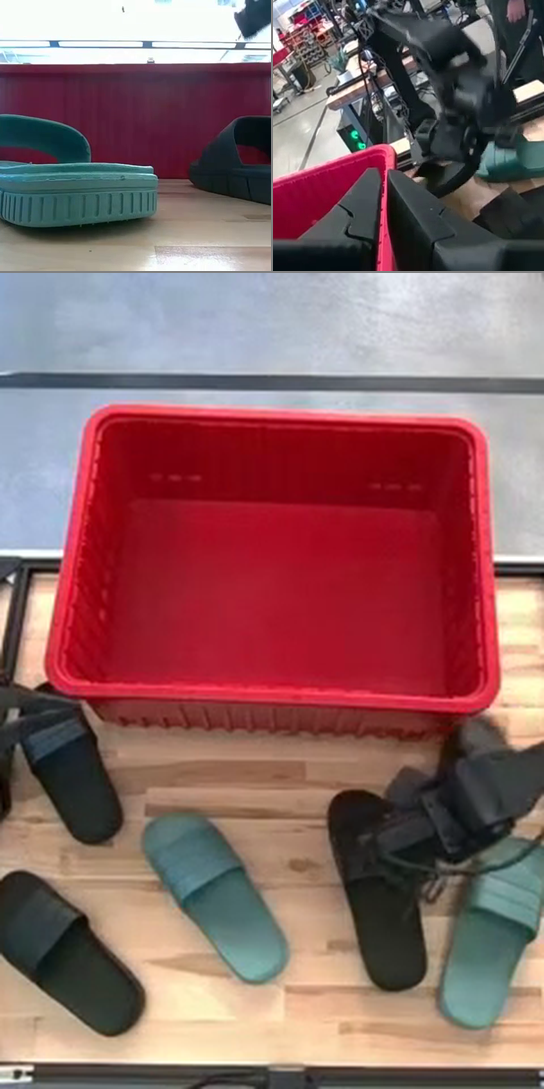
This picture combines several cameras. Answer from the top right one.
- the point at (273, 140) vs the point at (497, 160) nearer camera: the point at (497, 160)
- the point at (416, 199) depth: 8 centimetres
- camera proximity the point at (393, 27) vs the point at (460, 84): the point at (460, 84)
